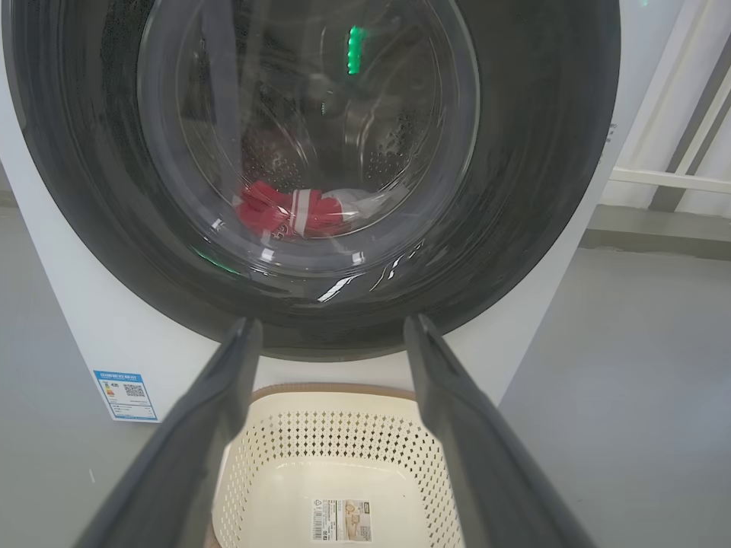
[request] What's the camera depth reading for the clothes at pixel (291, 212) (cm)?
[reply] Roughly 46.6cm
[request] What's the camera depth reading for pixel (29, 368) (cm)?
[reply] Roughly 62.2cm
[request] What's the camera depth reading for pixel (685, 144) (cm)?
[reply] Roughly 133.9cm
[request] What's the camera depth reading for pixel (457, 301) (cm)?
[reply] Roughly 38.5cm
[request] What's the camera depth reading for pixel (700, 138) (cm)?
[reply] Roughly 131.2cm
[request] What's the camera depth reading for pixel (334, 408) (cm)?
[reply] Roughly 52.2cm
